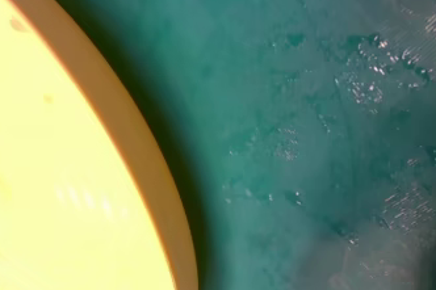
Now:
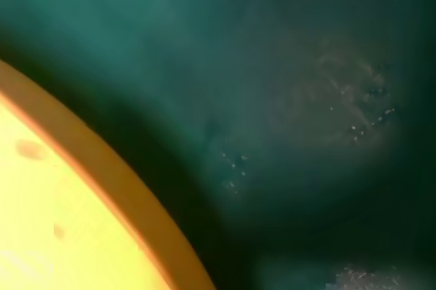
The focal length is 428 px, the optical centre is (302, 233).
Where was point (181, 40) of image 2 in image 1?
out of view
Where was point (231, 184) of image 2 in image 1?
[165, 49]
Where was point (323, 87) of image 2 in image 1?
out of view
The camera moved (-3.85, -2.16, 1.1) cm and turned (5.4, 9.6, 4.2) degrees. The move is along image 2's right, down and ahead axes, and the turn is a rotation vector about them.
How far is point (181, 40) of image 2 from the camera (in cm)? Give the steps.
In image 1: out of view, so can't triangulate
Depth by eye ≈ 7.8 cm
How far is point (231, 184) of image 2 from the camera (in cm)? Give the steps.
In image 1: (165, 49)
Lens distortion: small
Without the rotation = (165, 49) rotated by (-5.4, -9.6, -4.2) degrees = (75, 97)
Parallax in x = 75 - 231 = -156 px
Pixels from centre = 75 - 302 = -227 px
Depth = (focal length · move right - pixels from centre · move ahead) / parallax = (428 · (-3.85) - (-227) · 1.1) / (-156) = (-1647.8 - (-249.7)) / (-156) = -1398.1 / (-156) = 9.0 cm
